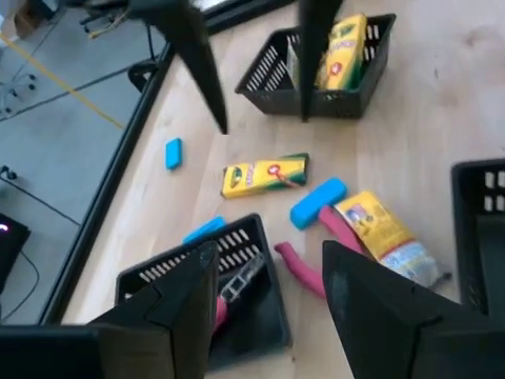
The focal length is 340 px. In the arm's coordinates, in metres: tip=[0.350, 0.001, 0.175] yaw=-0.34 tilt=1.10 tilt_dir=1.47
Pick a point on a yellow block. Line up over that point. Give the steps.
Yellow block: at (381, 234)
Going straight down, the gripper lands at: (366, 372)
Error right in the image: about 0.036 m
Error up in the image: about 0.089 m
Image right, in the arm's axes = (cos(yaw), sin(yaw)) = (cos(-0.34), sin(-0.34)) = (0.943, -0.333)
Image up, in the arm's axes = (-sin(yaw), cos(yaw)) = (0.333, 0.943)
Move = error right * image right + error up * image up = 0.036 * (0.943, -0.333) + 0.089 * (0.333, 0.943) = (0.064, 0.072) m
Goal = tip + move = (0.350, 0.001) + (0.064, 0.072) = (0.414, 0.073) m
Distance to move = sqrt(0.064^2 + 0.072^2) = 0.096 m
Lined up before the move (within 0.02 m)? 0.096 >= 0.02, so no
